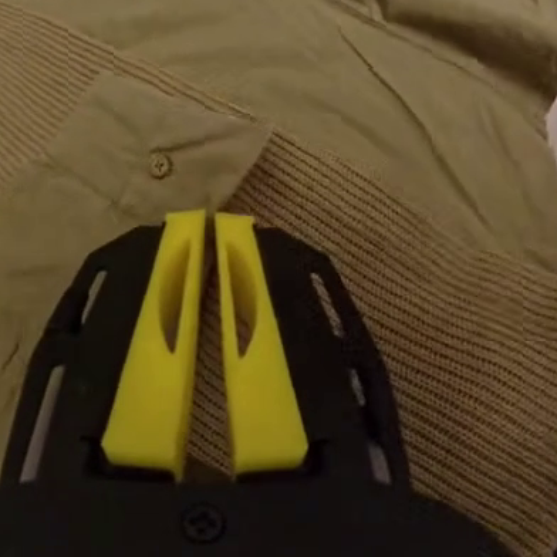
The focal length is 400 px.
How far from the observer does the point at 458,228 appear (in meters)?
0.397

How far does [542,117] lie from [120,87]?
0.573m

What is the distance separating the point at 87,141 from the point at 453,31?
514 millimetres

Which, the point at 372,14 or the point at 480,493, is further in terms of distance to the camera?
the point at 372,14

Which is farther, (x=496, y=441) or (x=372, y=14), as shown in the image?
(x=372, y=14)

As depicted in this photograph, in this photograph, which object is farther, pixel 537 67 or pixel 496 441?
pixel 537 67

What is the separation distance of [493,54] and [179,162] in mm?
455

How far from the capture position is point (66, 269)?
0.381 m

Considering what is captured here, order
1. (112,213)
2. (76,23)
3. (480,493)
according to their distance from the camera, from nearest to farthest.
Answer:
(480,493) < (112,213) < (76,23)

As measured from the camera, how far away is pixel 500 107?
46.0 centimetres

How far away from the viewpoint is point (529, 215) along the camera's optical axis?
0.415 m

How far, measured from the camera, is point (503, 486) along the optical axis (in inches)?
12.19

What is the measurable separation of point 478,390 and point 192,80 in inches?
17.88

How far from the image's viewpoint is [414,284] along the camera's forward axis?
0.380 meters

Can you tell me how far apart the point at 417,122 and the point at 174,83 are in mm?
300

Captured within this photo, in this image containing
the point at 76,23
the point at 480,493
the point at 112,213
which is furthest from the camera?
the point at 76,23

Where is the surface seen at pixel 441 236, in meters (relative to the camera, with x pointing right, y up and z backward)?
(0.166, 0.038, -0.392)

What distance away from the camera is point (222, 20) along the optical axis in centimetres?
47.0

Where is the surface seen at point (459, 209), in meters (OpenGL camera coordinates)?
(0.195, 0.068, -0.406)

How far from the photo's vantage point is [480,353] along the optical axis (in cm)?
33.3

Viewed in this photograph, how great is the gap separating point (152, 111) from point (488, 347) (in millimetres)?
436

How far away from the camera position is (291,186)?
406 mm

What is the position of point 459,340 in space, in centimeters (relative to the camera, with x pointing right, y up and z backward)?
(16.3, -5.8, -34.7)
